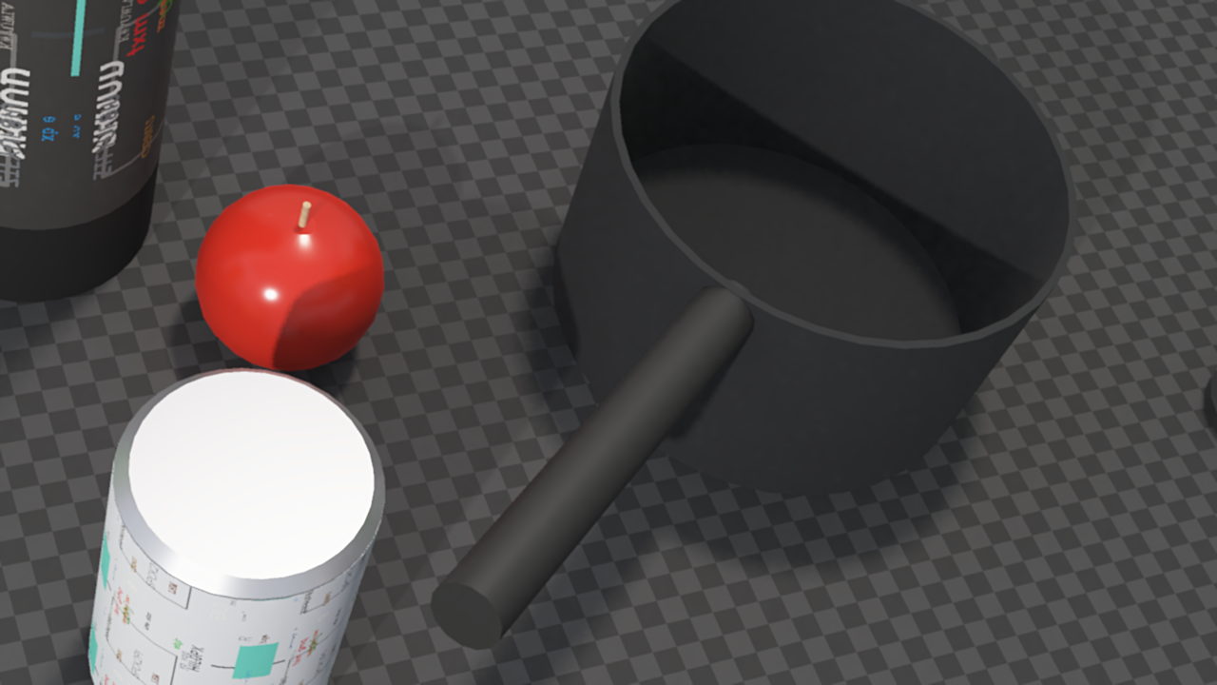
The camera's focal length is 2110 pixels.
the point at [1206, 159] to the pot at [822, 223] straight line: 199 millimetres
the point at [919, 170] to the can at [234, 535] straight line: 363 millimetres
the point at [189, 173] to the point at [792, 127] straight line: 237 millimetres
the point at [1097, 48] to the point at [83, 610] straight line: 524 millimetres
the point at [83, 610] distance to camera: 657 millimetres
